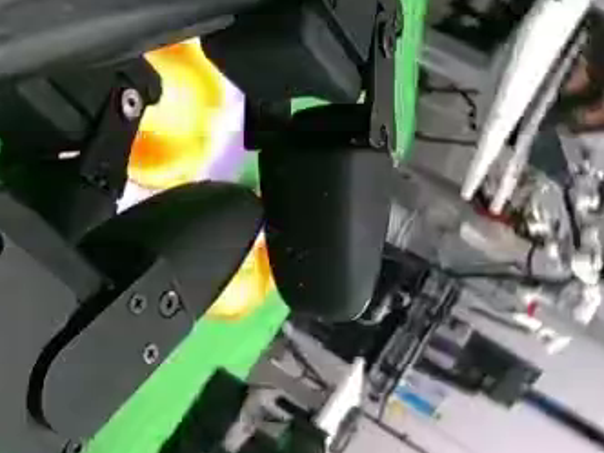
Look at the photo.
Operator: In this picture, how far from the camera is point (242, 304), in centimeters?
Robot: about 53.2cm
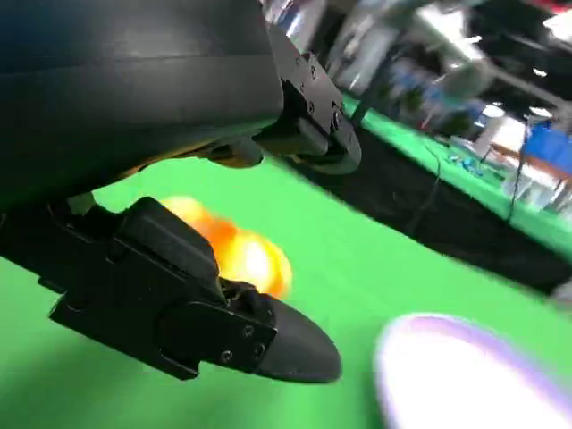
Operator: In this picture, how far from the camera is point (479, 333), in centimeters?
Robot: about 28.2cm
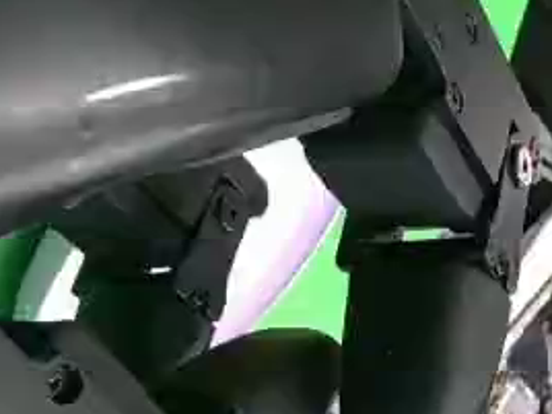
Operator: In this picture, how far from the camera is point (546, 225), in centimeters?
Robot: about 111.6cm
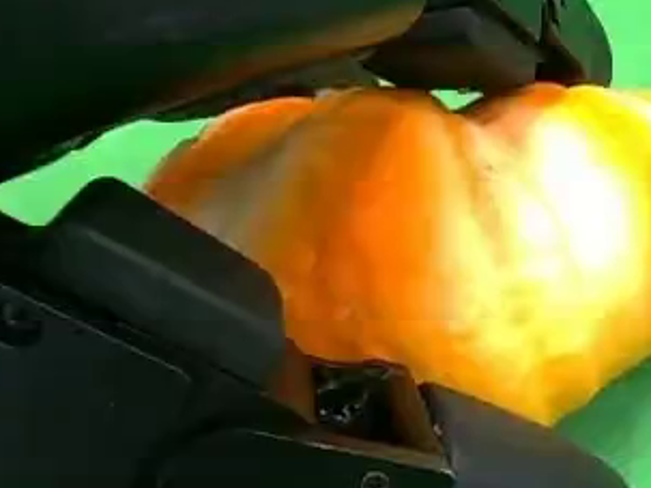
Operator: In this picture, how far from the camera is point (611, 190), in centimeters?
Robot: about 12.5cm
